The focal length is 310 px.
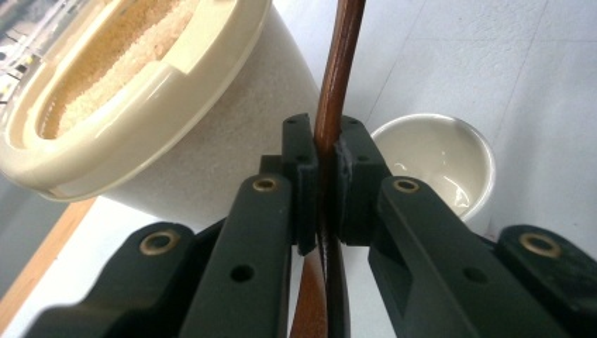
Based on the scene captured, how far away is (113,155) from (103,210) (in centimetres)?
29.7

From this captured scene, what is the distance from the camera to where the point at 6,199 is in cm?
135.5

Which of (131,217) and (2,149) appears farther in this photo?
(131,217)

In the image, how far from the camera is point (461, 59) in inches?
9.36

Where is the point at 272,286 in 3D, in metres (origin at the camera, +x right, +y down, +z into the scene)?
(-0.004, 0.020, 0.052)

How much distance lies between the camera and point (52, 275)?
359mm

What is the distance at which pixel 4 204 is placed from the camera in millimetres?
1353

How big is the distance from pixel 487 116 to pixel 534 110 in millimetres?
26

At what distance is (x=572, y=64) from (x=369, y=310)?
0.680 feet

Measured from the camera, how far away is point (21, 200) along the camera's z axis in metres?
1.40

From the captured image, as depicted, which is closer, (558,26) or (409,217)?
(409,217)

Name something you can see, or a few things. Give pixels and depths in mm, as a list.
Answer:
- brown wooden spoon (331, 106): 97 mm

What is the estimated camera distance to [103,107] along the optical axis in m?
0.13

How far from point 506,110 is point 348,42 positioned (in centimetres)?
17.0

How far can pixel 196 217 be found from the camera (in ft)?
0.67

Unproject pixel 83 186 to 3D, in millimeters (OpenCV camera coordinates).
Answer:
(-98, 8, 138)

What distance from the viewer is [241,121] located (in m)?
0.16

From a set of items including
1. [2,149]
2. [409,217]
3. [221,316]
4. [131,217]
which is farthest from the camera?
[131,217]
